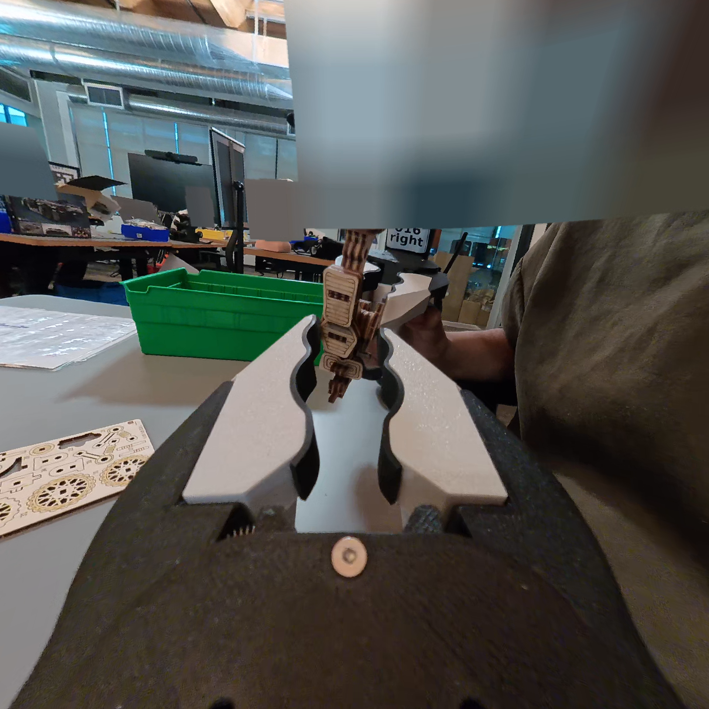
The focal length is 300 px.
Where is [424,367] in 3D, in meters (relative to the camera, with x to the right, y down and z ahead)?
(0.024, 0.005, 0.103)

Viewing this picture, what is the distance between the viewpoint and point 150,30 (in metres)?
3.491

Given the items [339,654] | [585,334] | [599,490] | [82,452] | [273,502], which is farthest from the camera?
[82,452]

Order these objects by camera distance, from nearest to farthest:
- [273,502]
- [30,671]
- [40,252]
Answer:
[273,502], [30,671], [40,252]

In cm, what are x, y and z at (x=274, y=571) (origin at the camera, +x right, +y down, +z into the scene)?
(-1.3, 3.5, 4.8)

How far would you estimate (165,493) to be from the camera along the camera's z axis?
6.4 centimetres

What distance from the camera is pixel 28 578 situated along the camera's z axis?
15.8 cm

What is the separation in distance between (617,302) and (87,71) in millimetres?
6932

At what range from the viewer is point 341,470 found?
0.265m

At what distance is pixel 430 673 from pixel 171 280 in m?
0.605

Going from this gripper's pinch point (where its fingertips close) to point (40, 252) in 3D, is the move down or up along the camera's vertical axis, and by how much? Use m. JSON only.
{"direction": "up", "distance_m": 0.615}

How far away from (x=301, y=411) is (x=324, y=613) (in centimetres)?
4.7

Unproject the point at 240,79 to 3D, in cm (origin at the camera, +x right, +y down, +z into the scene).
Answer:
(-157.6, -381.6, 412.9)

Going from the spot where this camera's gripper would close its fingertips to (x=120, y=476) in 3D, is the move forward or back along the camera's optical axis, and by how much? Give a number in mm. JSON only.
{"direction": "forward", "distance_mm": 71}

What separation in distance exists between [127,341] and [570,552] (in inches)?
22.45

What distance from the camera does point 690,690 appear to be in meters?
0.114

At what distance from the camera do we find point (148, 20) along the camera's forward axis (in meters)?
3.481

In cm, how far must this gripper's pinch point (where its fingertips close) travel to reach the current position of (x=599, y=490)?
18.0

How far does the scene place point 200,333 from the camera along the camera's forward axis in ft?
1.390

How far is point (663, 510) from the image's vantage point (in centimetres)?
14.7

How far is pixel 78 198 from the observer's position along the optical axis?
1.918 m

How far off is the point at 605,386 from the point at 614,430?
0.026 meters

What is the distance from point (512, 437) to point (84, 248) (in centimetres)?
282.1

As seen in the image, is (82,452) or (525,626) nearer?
(525,626)

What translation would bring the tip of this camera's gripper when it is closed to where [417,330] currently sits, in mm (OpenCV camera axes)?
(57, -8, 119)

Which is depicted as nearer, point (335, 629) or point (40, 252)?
point (335, 629)

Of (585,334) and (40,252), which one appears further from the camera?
(40,252)
